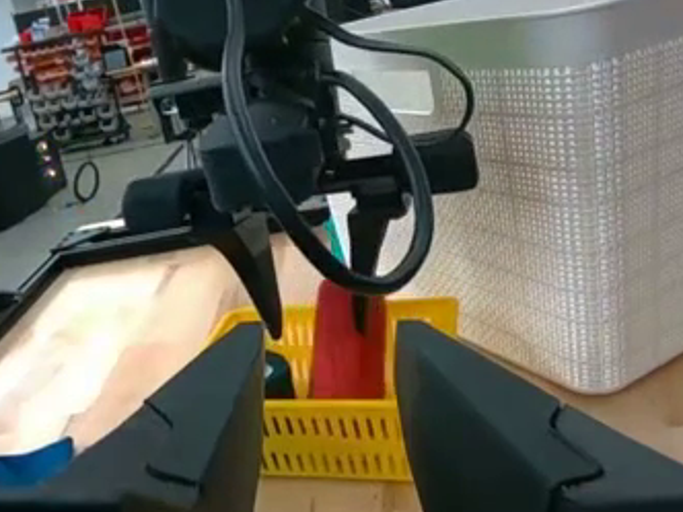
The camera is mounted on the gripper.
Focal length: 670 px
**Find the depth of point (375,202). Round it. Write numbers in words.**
thirty-four centimetres

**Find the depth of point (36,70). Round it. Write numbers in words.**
four hundred sixty-seven centimetres

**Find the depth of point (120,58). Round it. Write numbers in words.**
four hundred seventy-nine centimetres

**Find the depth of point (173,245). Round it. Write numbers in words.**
eighty-one centimetres

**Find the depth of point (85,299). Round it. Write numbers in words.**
seventy centimetres

